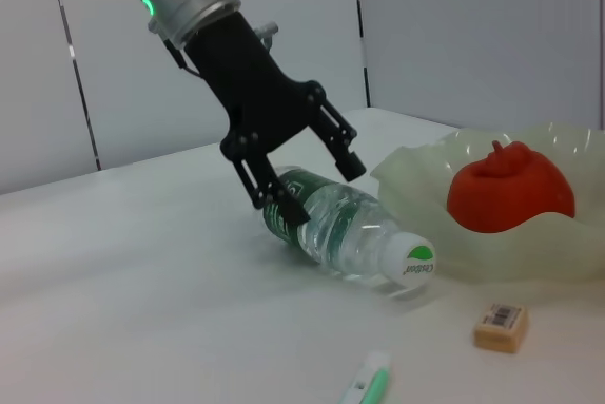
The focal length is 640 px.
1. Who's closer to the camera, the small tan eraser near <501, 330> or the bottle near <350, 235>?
The small tan eraser.
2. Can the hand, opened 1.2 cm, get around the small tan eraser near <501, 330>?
No.
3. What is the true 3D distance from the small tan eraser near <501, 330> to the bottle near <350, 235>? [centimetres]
Roughly 11.8 cm.
